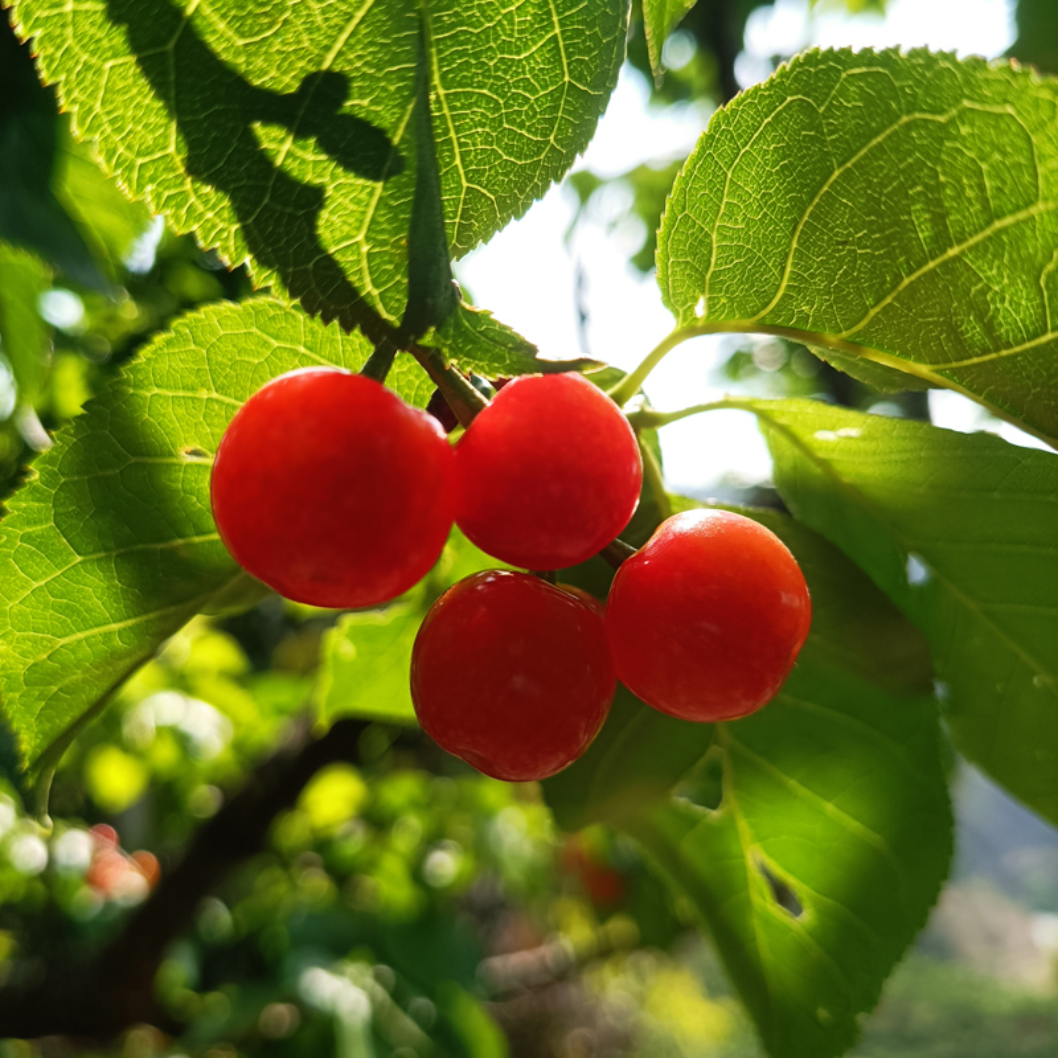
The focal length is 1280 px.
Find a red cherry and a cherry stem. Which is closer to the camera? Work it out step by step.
Red cherry: at (332, 489), depth ≈ 8.7 cm
Cherry stem: at (655, 479), depth ≈ 12.4 cm
Depths: 8.7 < 12.4
Closer: red cherry
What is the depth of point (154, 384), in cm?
11.1
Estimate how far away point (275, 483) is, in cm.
8.7
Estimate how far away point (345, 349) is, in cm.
11.1
